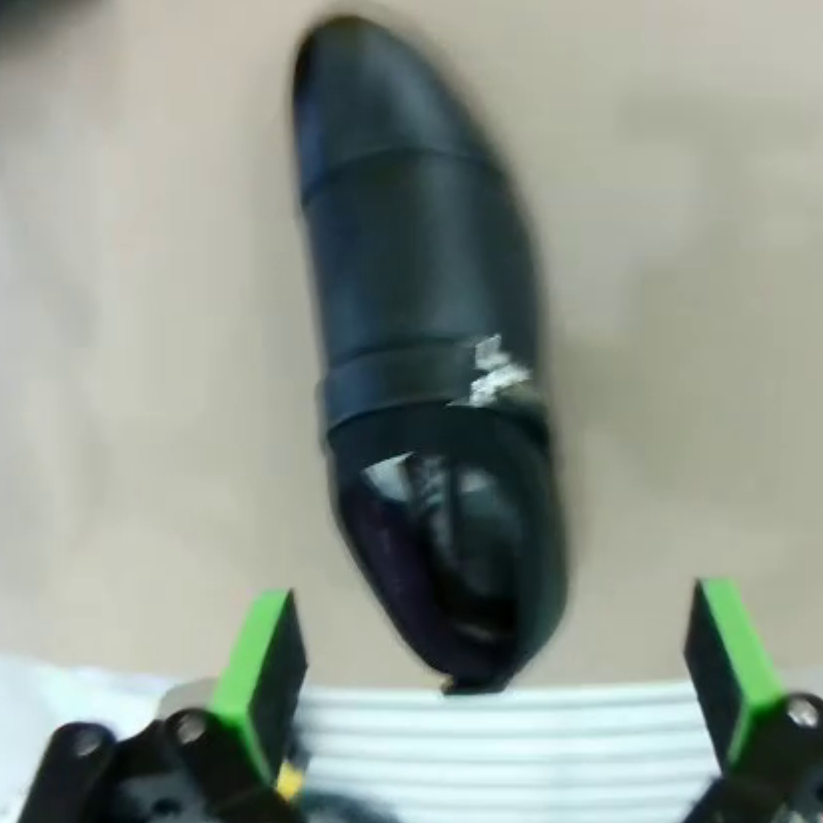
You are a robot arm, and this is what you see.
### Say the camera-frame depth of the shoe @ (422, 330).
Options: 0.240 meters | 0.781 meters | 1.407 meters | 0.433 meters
0.240 meters

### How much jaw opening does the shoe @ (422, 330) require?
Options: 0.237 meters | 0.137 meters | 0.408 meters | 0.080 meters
0.080 meters

